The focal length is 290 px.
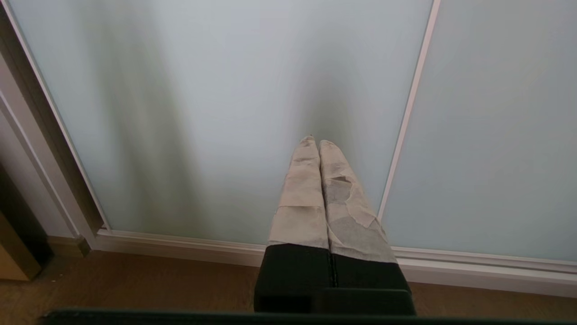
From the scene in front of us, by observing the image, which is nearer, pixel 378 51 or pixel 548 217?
pixel 378 51

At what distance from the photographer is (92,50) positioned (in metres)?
0.600

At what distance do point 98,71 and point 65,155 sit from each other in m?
0.325

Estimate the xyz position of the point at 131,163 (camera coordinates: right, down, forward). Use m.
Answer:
(-0.426, -0.002, 0.772)

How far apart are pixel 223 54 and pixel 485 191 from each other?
2.263ft

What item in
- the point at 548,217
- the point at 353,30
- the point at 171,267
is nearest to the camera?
the point at 353,30

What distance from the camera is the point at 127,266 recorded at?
0.949 metres

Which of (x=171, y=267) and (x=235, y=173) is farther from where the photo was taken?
(x=171, y=267)

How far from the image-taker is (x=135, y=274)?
923 mm

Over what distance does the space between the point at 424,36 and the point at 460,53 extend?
7.8 cm

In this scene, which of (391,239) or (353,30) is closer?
(353,30)

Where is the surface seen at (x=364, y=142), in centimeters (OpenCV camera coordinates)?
(16.8, -4.9, 66.3)

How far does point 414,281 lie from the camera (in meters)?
0.898

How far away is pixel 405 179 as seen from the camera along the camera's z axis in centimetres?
71.2

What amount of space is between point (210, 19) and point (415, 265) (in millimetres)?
819

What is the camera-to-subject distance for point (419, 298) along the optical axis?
2.832 ft

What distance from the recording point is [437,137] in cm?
63.8

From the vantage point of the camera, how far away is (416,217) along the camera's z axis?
0.780 meters

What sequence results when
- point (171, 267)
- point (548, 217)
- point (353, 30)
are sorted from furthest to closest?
point (171, 267)
point (548, 217)
point (353, 30)

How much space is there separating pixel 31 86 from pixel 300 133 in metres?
0.647

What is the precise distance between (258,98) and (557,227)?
33.13 inches

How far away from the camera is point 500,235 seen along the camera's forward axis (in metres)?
0.793

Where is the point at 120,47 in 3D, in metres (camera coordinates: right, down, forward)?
(-0.349, -0.240, 0.590)
